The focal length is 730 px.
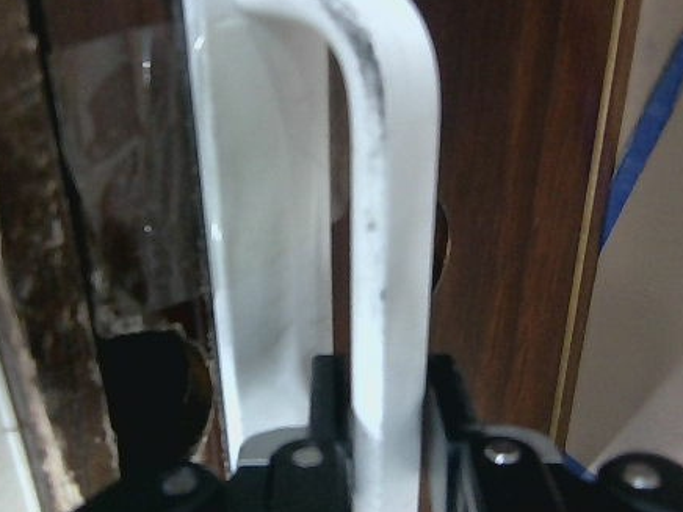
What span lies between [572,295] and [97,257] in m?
0.193

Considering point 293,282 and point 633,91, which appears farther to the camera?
point 633,91

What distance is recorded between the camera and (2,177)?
0.099m

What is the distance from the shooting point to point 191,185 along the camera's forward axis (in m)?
0.121

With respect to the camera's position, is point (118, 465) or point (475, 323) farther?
point (475, 323)

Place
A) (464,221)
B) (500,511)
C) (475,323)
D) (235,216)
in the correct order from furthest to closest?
1. (475,323)
2. (464,221)
3. (235,216)
4. (500,511)

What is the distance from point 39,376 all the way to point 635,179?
0.669ft

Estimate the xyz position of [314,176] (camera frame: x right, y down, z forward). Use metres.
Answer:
(-0.005, -0.015, 0.134)

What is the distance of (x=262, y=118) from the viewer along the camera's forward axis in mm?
119

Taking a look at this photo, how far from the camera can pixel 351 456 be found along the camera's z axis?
0.134 m

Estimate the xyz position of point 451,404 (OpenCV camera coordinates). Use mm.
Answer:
(19, 26, 131)

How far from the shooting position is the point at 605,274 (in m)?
0.271

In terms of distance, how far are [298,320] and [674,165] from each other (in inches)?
6.06

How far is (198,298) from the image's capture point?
13.1 cm

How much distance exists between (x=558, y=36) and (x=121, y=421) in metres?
0.147

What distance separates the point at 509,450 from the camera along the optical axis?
0.113m

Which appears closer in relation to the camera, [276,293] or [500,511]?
[500,511]

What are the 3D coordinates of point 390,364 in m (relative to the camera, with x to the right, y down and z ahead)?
(0.008, 0.018, 0.121)

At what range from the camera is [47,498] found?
0.128m

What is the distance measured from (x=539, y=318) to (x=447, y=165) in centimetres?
9.4

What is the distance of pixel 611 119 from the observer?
9.33 inches

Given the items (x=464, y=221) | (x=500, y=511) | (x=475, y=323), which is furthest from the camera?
(x=475, y=323)

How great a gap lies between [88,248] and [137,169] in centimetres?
1.4
